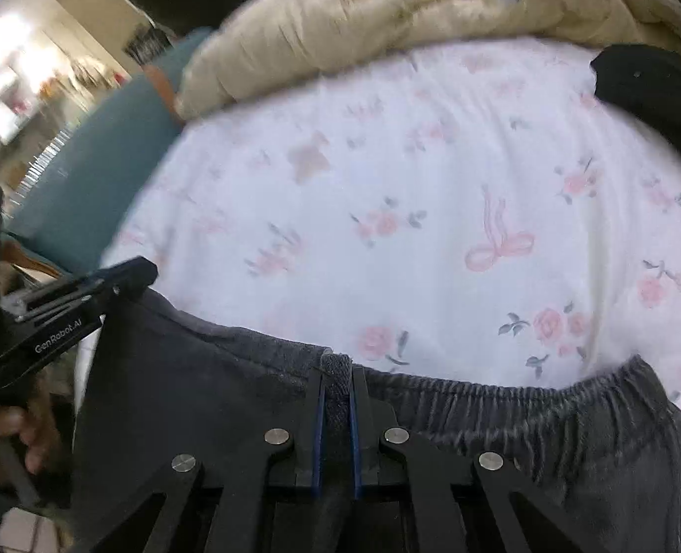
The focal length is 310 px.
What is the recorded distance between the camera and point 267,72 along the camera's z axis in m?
0.426

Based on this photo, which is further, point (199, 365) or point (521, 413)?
point (199, 365)

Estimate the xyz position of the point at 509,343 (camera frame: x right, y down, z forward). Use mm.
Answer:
(92, 35, 145)

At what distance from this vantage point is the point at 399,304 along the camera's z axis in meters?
0.184

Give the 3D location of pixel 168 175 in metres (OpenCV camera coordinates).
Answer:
(-0.280, -0.171, 0.425)

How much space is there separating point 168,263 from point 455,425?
12.67 inches

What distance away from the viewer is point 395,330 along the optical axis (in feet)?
0.582

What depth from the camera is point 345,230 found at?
22.9cm

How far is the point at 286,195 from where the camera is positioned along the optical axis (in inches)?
10.95

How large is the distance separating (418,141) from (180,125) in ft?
1.838

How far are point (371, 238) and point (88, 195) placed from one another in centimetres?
42.9

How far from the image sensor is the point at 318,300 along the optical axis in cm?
20.9

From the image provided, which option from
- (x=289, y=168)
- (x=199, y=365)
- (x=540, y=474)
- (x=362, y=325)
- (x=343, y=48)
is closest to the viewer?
(x=540, y=474)

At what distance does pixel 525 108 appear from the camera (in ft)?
0.703

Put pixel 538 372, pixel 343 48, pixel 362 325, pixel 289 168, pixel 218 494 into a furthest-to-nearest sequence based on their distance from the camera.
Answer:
pixel 343 48 → pixel 289 168 → pixel 362 325 → pixel 538 372 → pixel 218 494

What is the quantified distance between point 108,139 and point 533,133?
1.927 feet

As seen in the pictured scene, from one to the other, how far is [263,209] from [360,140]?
0.384 feet

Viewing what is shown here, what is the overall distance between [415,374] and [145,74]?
733 mm

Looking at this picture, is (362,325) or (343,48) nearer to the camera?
(362,325)

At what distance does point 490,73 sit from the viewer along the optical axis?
0.262 meters

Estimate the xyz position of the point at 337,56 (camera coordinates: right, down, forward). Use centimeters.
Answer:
(-0.5, -34.8, 38.9)

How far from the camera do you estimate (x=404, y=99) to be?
296 millimetres
